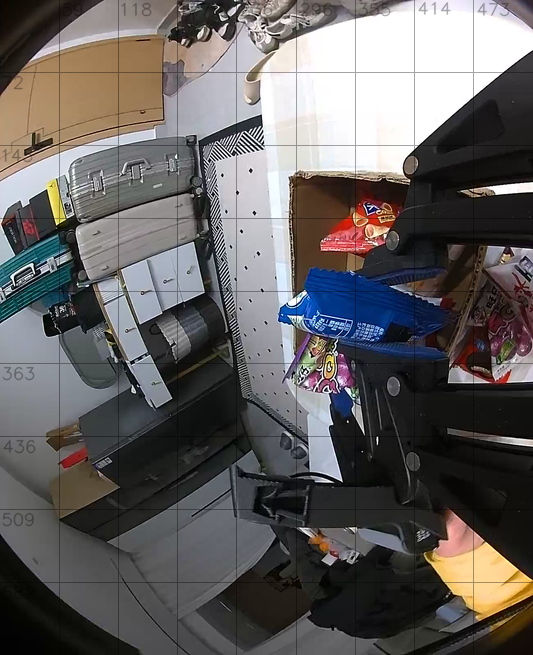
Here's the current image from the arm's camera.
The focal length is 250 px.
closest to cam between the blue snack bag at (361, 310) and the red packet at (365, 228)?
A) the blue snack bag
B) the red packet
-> A)
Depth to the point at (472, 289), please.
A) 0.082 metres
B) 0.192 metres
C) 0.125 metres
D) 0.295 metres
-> C)
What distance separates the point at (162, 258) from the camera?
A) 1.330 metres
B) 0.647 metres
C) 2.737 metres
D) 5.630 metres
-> A)
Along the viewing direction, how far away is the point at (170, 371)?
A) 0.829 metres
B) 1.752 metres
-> B)
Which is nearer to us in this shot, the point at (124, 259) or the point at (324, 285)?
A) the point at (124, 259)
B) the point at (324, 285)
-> B)
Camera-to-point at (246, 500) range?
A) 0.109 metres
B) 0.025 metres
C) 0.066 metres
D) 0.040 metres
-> A)
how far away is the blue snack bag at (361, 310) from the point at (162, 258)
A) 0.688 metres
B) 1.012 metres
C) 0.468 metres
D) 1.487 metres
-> D)
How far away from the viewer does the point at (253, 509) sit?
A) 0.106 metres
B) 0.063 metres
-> A)
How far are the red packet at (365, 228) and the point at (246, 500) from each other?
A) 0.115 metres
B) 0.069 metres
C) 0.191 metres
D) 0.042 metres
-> C)
